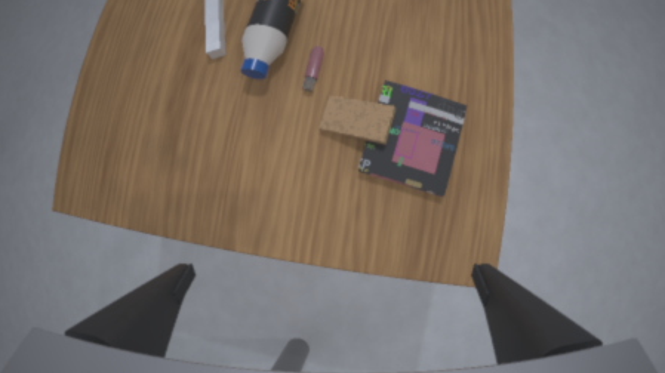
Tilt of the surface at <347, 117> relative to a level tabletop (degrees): 16°
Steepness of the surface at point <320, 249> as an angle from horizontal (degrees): 0°
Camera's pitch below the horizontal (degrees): 82°
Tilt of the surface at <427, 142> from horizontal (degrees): 0°
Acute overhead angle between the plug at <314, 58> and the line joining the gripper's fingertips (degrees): 78°
